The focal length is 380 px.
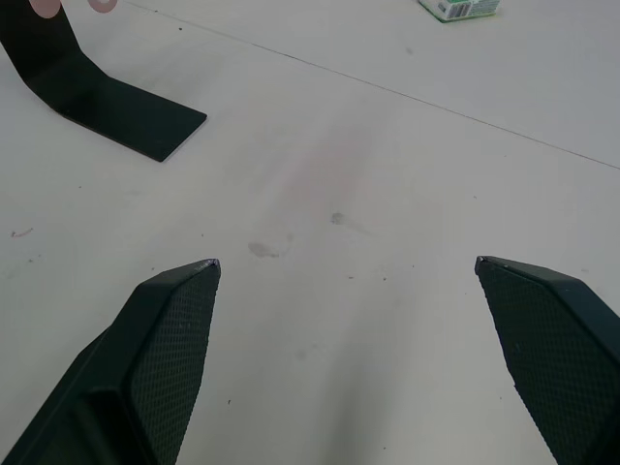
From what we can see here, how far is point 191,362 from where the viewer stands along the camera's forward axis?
0.080 meters

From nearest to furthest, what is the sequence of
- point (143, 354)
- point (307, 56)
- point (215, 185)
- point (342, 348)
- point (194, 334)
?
point (143, 354)
point (194, 334)
point (342, 348)
point (215, 185)
point (307, 56)

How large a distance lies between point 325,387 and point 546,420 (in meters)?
0.119

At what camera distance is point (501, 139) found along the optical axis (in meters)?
0.308

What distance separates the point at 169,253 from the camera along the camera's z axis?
21.8cm

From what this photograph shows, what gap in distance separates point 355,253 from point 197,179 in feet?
0.376

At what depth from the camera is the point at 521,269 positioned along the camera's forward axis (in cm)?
8.6

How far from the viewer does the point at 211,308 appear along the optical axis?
3.84 inches

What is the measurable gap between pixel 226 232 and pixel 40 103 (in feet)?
0.621

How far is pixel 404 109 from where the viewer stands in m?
0.318

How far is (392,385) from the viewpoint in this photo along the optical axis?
183 mm

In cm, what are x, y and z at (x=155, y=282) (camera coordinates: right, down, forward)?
(-3.1, 1.0, 7.7)

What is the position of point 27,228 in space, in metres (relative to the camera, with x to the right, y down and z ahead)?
(-0.162, -0.001, 0.221)

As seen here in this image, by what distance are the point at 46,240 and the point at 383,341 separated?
19.4 cm

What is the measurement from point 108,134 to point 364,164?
0.597 feet

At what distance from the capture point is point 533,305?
0.078 m

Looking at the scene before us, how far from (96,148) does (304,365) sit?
205 millimetres

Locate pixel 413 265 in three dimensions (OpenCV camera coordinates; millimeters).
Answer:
(61, 21, 225)

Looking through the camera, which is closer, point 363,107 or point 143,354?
point 143,354

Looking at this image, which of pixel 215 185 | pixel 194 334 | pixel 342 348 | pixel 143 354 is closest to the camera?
pixel 143 354

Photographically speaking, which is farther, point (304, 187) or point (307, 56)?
point (307, 56)

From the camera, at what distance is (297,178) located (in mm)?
262
